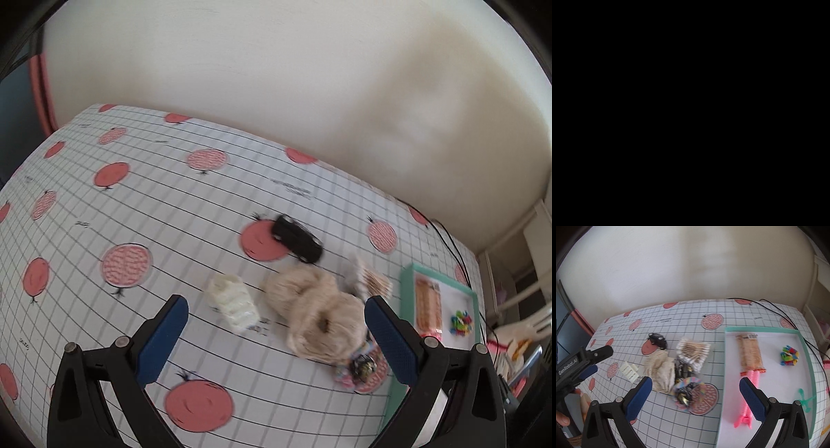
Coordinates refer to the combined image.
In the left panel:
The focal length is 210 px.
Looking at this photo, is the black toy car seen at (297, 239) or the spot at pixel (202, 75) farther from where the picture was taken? spot at pixel (202, 75)
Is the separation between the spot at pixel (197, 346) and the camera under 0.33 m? yes
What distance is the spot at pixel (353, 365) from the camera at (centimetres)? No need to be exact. 18
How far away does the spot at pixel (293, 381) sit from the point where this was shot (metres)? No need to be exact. 0.18
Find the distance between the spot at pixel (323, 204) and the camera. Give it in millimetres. 327
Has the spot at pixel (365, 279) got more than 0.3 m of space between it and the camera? no
